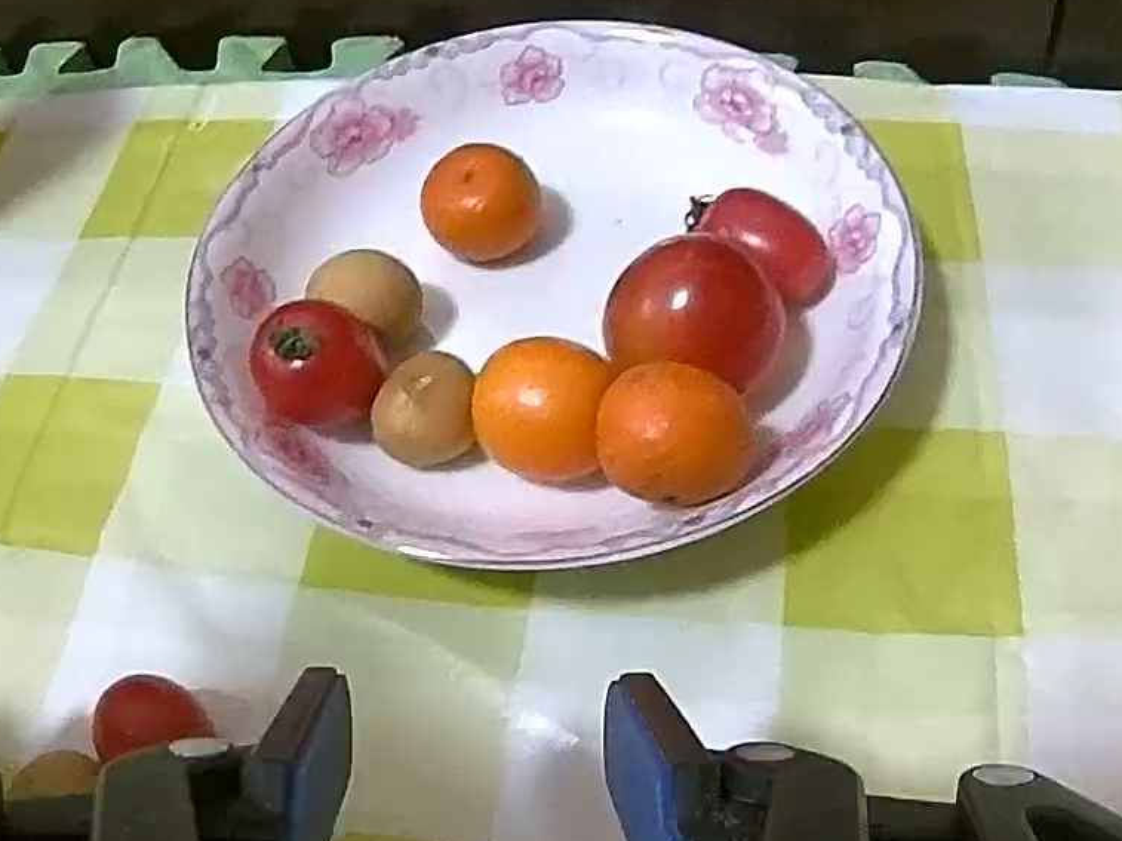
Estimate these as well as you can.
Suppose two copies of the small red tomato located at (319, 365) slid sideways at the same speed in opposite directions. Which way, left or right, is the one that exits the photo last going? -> Right.
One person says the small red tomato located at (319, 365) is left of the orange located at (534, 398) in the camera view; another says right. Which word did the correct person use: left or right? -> Left.
